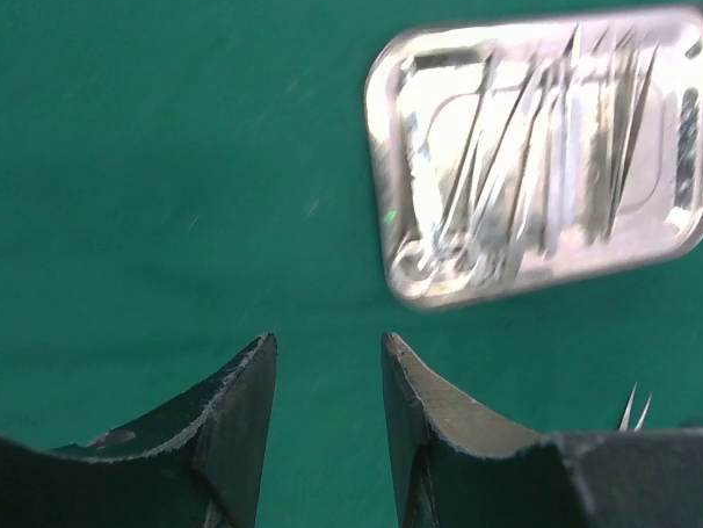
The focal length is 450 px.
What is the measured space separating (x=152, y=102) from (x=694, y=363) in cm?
43.9

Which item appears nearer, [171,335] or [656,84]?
[171,335]

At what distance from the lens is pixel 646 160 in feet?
1.017

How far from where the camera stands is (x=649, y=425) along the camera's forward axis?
0.369 meters

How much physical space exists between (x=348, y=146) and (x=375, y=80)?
1.57 inches

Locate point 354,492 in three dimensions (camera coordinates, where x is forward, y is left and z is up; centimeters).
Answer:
(32.1, -0.2, -16.4)

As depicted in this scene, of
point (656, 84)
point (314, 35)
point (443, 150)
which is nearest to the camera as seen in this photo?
point (314, 35)

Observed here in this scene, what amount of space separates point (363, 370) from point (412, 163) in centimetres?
13.8

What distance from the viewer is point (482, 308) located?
1.011ft

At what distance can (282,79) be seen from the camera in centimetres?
24.9

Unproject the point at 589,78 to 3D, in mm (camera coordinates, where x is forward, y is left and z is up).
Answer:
(287, -153, 119)

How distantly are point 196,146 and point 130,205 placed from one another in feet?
0.159

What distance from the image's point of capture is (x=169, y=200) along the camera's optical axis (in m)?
0.250

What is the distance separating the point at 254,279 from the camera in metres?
0.270

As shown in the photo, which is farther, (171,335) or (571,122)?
(571,122)

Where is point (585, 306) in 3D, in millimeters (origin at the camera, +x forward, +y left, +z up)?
(327, -171, -31)

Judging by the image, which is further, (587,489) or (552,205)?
(552,205)

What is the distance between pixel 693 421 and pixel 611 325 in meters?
0.136

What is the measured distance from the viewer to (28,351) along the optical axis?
0.251m

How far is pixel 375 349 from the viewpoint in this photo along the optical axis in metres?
0.299

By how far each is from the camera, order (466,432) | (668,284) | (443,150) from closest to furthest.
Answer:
(466,432), (443,150), (668,284)

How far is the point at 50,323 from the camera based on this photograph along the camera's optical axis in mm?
251

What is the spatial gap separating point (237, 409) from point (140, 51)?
0.707 ft
